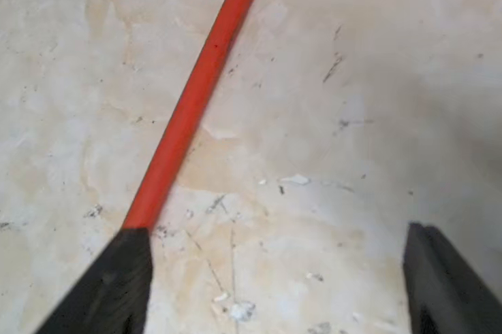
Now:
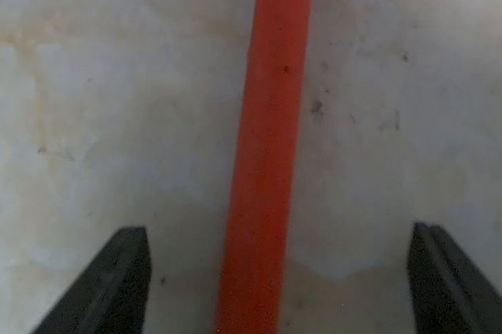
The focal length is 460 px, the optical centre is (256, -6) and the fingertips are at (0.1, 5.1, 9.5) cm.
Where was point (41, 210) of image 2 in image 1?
[117, 85]
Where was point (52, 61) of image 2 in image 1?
[137, 30]
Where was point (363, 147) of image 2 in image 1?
[244, 91]
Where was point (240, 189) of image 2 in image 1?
[187, 89]
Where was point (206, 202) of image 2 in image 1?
[175, 96]
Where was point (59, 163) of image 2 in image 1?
[129, 70]
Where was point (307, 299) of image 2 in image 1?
[203, 143]
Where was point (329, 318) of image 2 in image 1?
[209, 151]
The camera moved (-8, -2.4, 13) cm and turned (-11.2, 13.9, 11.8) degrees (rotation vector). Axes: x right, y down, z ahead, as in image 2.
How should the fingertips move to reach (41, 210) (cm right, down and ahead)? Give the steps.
Match in image 1: (117, 85)
Lens distortion: small
With the camera's turn undone = (117, 85) rotated by (11.2, -13.9, -11.8) degrees = (4, 39)
Shift in y = 39 - 210 = -171 px
Pixels from centre = 39 - (-6) = 45 px
Depth = (focal length × move down - pixels from centre × move ahead) / shift = (460 × (-2.4) - 45 × 13) / (-171) = (-1104 - 585) / (-171) = -1689 / (-171) = 9.9 cm
Right of the camera ≈ -4.6 cm
Down from the camera ≈ 4.3 cm
From the fingertips = (right, down, depth) - fingertips = (-4.6, 4.3, 9.9) - (0.1, 5.1, 9.5) = (-4.7, -0.8, 0.4) cm
Between the fingers? maybe
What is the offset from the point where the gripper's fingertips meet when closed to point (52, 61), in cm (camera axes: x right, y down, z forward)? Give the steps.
Match in image 1: (137, 30)
Lens distortion: small
With the camera's turn undone = (137, 30) rotated by (11.2, -13.9, -11.8) degrees = (10, -23)
Shift in y = -23 - 61 = -84 px
Pixels from centre = -23 - (-6) = -17 px
Depth = (focal length × move down - pixels from centre × move ahead) / shift = (460 × (-2.4) - (-17) × 13) / (-84) = (-1104 - (-221)) / (-84) = -883 / (-84) = 10.5 cm
Right of the camera = (x - centre x) × depth / focal length = (52 - 256) × 10.5 / 460 = -4.7 cm
Down from the camera = (y - centre y) × depth / focal length = (61 - (-6)) × 10.5 / 460 = 1.5 cm
From the fingertips = (right, down, depth) - fingertips = (-4.7, 1.5, 10.5) - (0.1, 5.1, 9.5) = (-4.8, -3.6, 1.0) cm
Between the fingers? no
